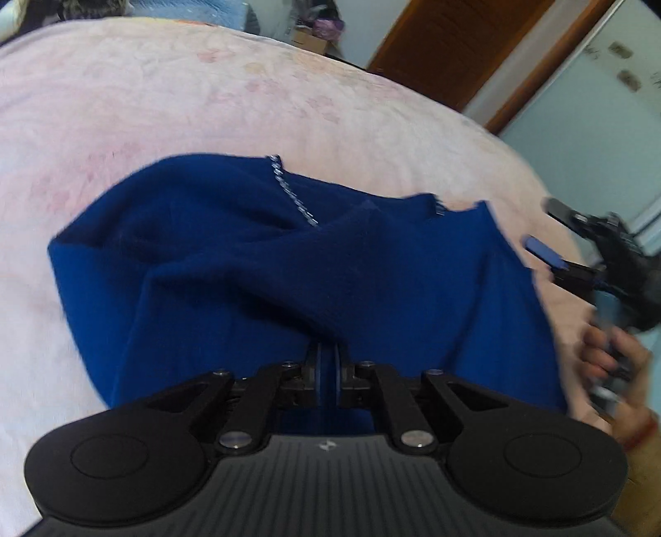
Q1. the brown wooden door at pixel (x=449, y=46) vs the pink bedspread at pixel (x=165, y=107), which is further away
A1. Comparing the brown wooden door at pixel (x=449, y=46) with the pink bedspread at pixel (x=165, y=107), the object at greater depth is the brown wooden door.

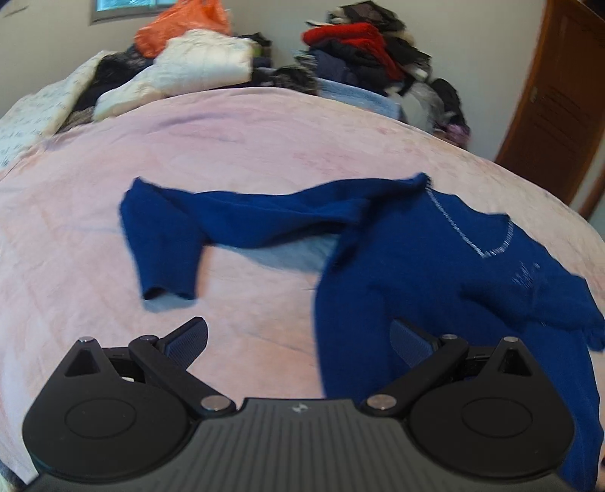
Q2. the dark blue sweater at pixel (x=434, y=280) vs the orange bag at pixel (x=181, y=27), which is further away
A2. Comparing the dark blue sweater at pixel (x=434, y=280) with the orange bag at pixel (x=181, y=27), the object at greater depth is the orange bag.

